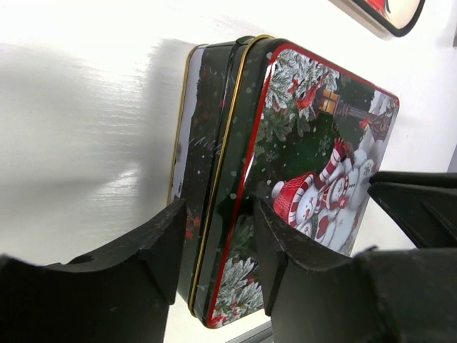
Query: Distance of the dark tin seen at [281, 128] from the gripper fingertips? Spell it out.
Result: five centimetres
